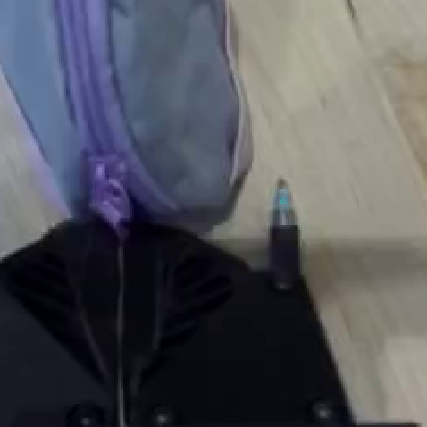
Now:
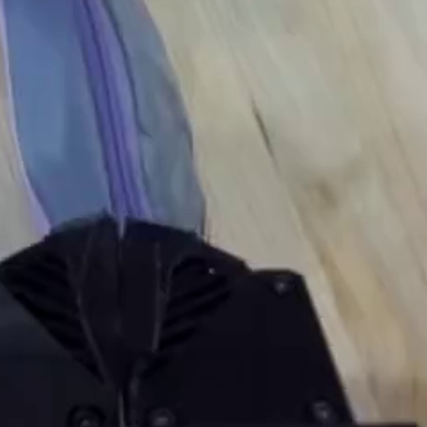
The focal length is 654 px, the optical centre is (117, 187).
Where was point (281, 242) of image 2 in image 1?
[365, 142]
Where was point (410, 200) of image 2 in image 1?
out of view
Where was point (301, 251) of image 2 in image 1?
[394, 155]
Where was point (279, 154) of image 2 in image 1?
[366, 22]
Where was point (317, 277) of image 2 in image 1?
[416, 191]
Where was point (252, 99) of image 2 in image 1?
out of view
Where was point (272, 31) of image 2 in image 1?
out of view
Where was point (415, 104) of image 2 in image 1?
out of view
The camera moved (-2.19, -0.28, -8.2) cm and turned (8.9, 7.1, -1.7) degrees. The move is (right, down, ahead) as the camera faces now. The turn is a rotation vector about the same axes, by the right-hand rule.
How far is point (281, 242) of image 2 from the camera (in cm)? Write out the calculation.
Same point in image 1: (365, 142)
Lens distortion: small
With the camera's turn undone = (365, 142) rotated by (-8.9, -7.1, 1.7) degrees = (276, 250)
Parallax in y = 250 - 242 = 8 px, too small to triangulate
Depth: about 34.1 cm
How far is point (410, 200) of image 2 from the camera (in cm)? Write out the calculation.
Same point in image 1: out of view, so can't triangulate
Depth: about 34.3 cm
